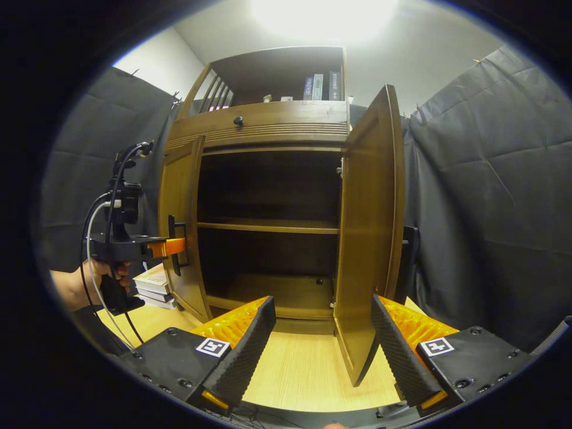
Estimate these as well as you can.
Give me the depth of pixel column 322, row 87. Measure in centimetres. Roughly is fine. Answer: 55
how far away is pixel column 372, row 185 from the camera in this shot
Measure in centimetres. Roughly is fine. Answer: 22
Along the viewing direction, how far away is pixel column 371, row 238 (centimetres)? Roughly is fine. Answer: 21
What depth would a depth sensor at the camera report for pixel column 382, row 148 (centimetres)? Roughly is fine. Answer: 18
